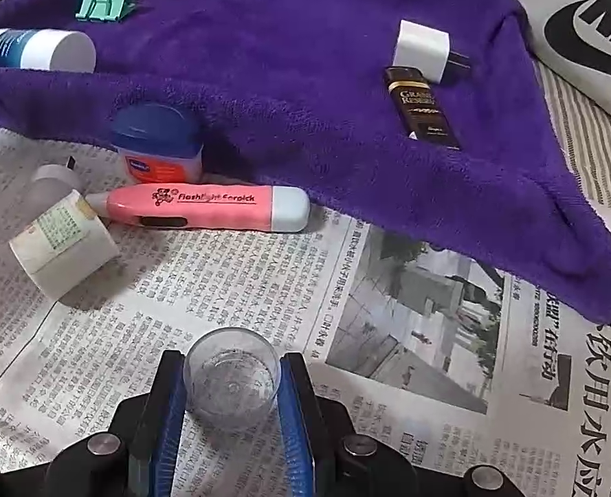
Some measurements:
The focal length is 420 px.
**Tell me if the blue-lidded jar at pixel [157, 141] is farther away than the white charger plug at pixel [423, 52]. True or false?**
false

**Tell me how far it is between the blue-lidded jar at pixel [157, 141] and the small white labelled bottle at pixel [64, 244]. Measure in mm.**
Roughly 49 mm.

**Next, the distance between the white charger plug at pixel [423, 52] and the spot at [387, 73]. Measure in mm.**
Estimated: 24 mm.

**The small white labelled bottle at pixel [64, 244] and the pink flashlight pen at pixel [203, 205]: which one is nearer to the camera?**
I'd say the small white labelled bottle.

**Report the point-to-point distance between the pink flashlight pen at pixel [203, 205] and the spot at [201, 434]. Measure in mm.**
Somewhere around 81 mm.

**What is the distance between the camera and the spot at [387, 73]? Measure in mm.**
208 mm.

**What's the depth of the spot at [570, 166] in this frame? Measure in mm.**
207 mm from the camera.

